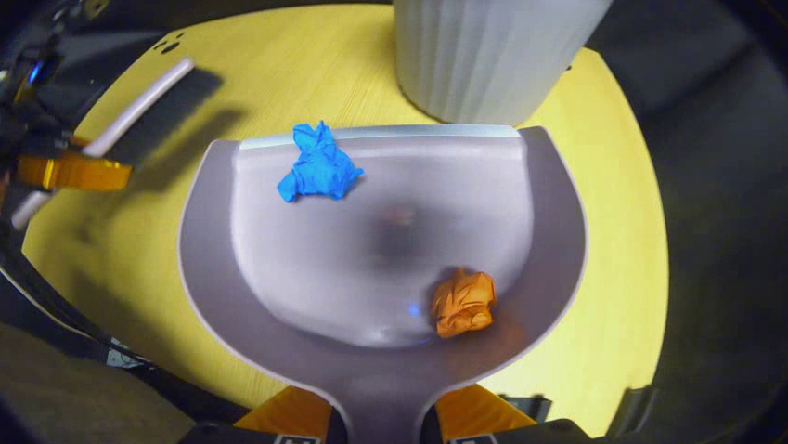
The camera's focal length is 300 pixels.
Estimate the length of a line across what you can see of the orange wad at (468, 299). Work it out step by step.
Real size ≈ 3.3 cm
Endpoints: (430, 308), (495, 294)
Size in the image = √((495 − 430)² + (308 − 294)²) = 66 px
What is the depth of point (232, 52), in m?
0.387
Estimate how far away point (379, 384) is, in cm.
10.9
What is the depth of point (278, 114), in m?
0.318
